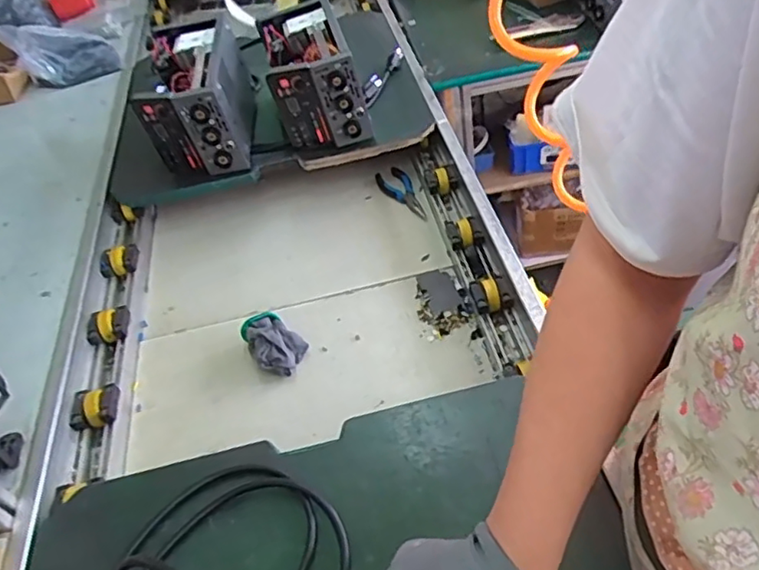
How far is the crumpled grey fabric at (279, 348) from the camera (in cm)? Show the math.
Edges: (244, 321), (296, 369)
True size: about 10.3 cm
Size in the image = sqrt((296 - 244)^2 + (369 - 321)^2) = 71 px
Focal length: about 610 px
Distance from the camera = focal length * true size / size in the image = 610 * 10.3 / 71 = 88.5 cm
